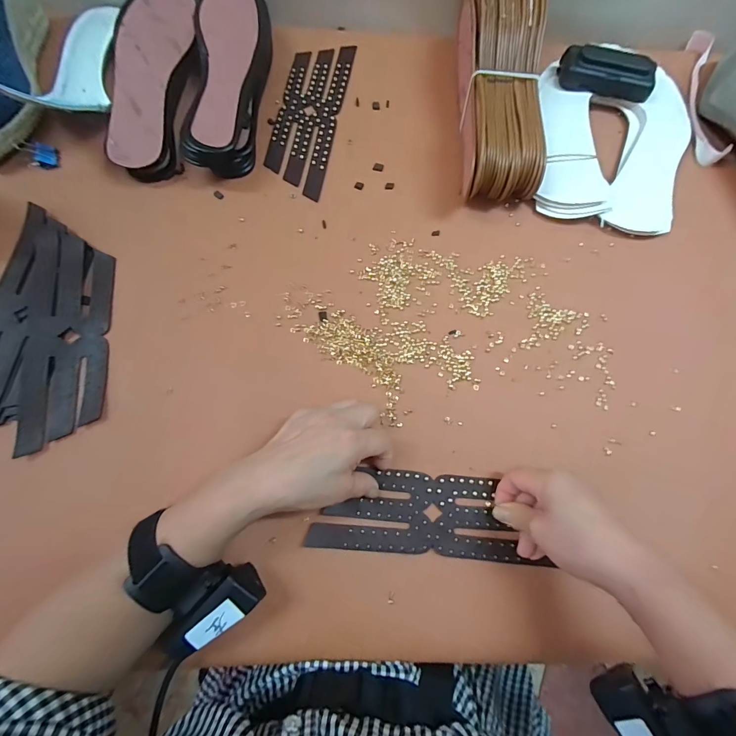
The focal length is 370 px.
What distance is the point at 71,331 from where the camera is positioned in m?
0.35

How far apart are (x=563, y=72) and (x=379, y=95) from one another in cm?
21.7

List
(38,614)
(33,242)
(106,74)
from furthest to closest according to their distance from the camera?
(106,74)
(33,242)
(38,614)

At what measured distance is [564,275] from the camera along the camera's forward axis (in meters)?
0.40

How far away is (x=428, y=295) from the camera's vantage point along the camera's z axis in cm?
38.9

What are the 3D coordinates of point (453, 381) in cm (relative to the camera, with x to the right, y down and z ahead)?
(8.5, 1.3, 36.7)

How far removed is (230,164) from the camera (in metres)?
0.38

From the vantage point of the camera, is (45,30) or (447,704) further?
(45,30)

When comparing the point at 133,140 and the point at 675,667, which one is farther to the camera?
the point at 133,140

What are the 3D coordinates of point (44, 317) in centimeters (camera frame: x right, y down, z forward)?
(-30.1, -4.7, 34.7)

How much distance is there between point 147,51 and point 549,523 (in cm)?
59.6

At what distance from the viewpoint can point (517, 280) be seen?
1.300 ft

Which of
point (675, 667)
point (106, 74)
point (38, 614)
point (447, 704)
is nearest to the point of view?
point (675, 667)

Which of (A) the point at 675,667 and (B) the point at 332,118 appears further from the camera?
(B) the point at 332,118

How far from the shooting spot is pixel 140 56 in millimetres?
395

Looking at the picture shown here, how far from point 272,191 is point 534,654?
0.50 metres

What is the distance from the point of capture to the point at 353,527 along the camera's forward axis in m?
0.33

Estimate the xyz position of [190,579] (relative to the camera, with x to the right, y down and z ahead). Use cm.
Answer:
(-12.8, 15.2, 26.8)

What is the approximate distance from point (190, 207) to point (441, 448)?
35.4 cm

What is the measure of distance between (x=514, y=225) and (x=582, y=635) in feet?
1.28

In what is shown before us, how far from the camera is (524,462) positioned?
1.146ft

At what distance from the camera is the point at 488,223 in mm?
411

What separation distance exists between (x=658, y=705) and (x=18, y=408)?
1.736ft
